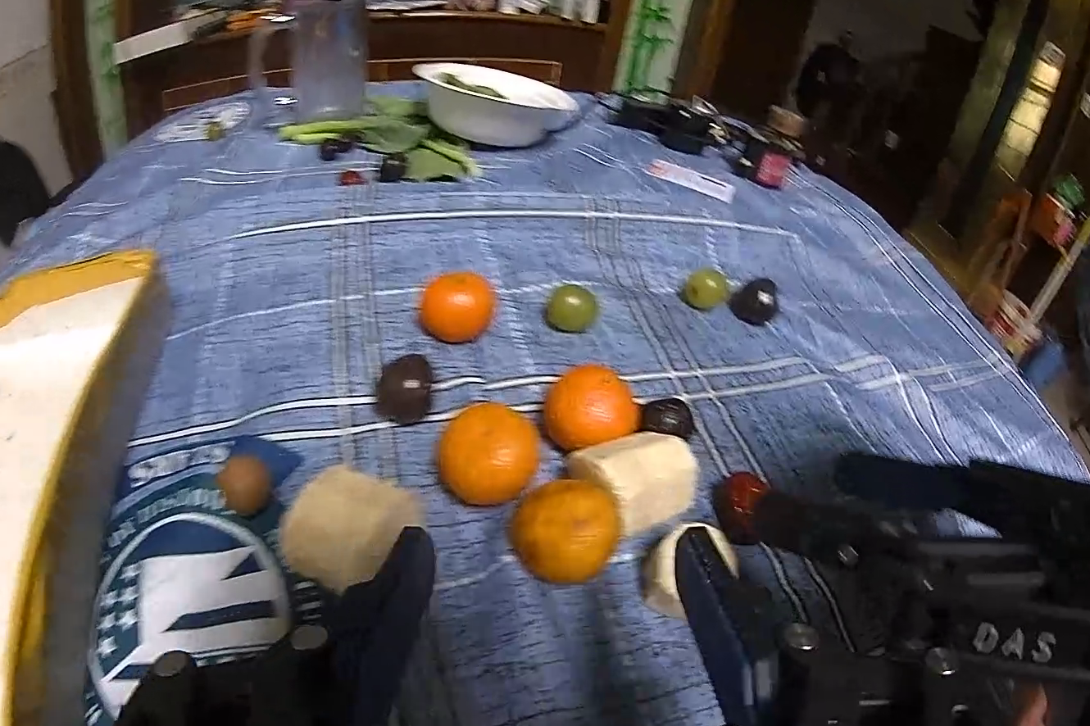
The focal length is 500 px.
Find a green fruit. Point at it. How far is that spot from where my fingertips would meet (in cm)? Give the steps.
Where the fingertips would meet: pixel (554, 535), depth: about 13.1 cm
Green fruit: pixel (573, 309), depth: about 24.2 cm
Forward = object depth - fingertip depth = 24.2 - 13.1 = 11.1 cm
Right of the fingertips: about 0.9 cm
Down from the fingertips: about -8.1 cm
Distance = sqrt(forward^2 + right^2 + down^2) = sqrt(11.1^2 + 0.9^2 + (-8.1)^2) = 13.8 cm
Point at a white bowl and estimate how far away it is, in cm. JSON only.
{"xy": [537, 109], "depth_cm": 37.2}
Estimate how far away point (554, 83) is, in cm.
102.4
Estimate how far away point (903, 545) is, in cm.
10.2
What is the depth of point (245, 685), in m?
0.061
